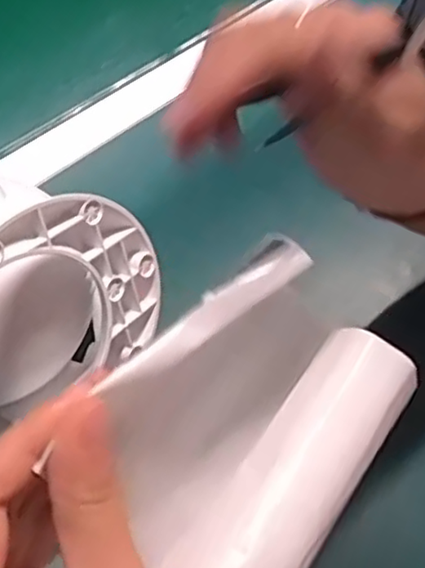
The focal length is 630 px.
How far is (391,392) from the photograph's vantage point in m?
0.23

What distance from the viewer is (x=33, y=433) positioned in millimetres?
185

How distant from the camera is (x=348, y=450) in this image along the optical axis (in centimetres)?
22.5

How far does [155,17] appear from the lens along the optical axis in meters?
1.14

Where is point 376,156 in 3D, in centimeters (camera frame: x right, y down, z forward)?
(5.4, -4.3, 21.0)

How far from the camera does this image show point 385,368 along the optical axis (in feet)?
0.75

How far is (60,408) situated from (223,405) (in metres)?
0.07

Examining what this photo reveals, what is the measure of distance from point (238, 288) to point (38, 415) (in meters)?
0.07

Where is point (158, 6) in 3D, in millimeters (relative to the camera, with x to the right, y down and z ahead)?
(-102, -525, 1124)

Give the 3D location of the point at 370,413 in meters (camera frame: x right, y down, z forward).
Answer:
(0.052, 0.041, 0.228)

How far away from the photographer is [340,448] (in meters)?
0.23

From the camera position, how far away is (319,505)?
219mm

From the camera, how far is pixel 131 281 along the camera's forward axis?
0.32 metres

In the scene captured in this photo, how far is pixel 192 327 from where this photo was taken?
200 mm
